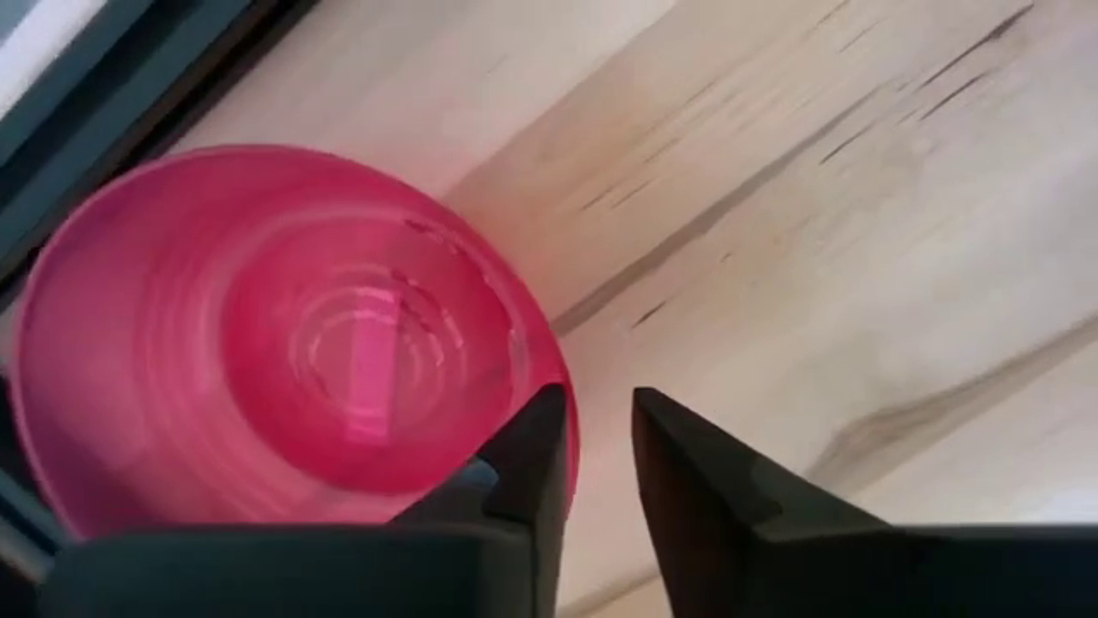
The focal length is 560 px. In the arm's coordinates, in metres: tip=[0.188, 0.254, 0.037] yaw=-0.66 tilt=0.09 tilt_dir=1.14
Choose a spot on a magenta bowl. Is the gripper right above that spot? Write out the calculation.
Magenta bowl: pixel (282, 335)
Where the gripper would land: (595, 344)
Offset right in the image ~ -0.083 m
Offset up in the image ~ 0.004 m
Image right, in the arm's axes = (cos(yaw), sin(yaw)) = (cos(-0.66), sin(-0.66)) = (0.790, -0.613)
Image up, in the arm's axes = (-sin(yaw), cos(yaw)) = (0.613, 0.790)
Move = offset right * image right + offset up * image up = -0.083 * (0.790, -0.613) + 0.004 * (0.613, 0.790) = (-0.063, 0.054) m
Target = tip + move = (0.188, 0.254) + (-0.063, 0.054) = (0.125, 0.308) m
Distance to move = sqrt((-0.063)**2 + 0.054**2) = 0.083 m
Lined up (within 0.02 m)? 0.083 >= 0.02, so no
